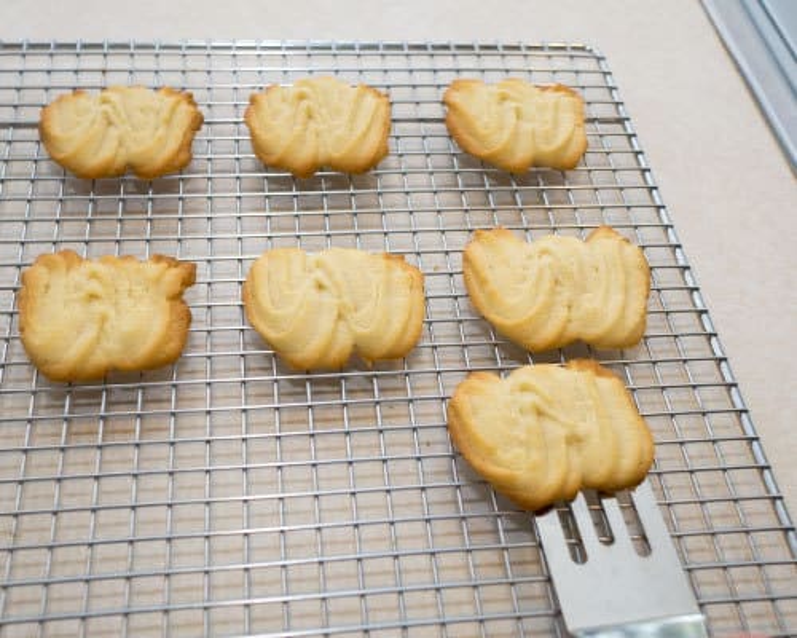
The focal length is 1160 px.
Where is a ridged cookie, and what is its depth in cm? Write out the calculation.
Location: (550, 431)
Opposite edges: (448, 420), (652, 444)
Size in the image = √((652 - 448)² + (444 - 420)²) = 205 px
Real size ≈ 6.0 cm
Distance from the camera = focal length × real size / size in the image = 1160 × 6.0 / 205 = 34.0 cm
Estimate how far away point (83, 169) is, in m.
0.389
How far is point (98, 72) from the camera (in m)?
0.432
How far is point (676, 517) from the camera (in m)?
0.345
